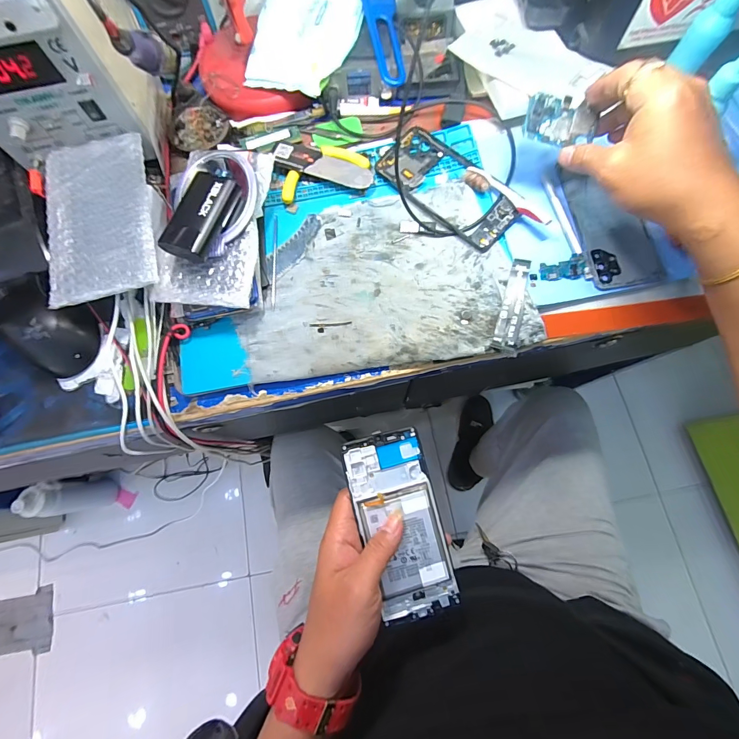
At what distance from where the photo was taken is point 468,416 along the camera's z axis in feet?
3.443

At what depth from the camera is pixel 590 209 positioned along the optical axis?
37.7 cm

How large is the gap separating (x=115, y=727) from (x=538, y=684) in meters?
1.429

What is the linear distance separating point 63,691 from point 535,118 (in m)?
1.680

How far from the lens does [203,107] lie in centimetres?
42.8

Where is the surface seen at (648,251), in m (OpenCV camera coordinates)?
(0.283, -0.119, 0.365)

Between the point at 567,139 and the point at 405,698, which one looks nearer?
the point at 405,698

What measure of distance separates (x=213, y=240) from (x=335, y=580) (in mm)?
314

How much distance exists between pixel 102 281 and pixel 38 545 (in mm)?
1238

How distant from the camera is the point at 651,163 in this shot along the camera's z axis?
10.61 inches

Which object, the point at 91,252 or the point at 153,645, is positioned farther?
the point at 153,645

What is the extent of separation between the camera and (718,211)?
0.254 meters

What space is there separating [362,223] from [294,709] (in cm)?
42.7

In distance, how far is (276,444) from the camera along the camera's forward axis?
2.014 feet

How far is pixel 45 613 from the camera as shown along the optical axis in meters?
1.048

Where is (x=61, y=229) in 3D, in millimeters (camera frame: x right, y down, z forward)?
(-293, -134, 343)

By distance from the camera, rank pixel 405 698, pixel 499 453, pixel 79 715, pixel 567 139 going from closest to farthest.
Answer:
pixel 405 698 < pixel 567 139 < pixel 499 453 < pixel 79 715

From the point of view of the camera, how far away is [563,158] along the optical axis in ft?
1.098

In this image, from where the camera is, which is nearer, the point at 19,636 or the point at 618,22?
the point at 618,22

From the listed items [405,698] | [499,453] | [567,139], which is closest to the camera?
[405,698]

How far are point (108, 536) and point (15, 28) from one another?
131.0cm

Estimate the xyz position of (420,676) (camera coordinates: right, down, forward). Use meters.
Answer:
(0.043, 0.259, 0.303)

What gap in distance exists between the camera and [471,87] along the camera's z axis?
1.386 ft
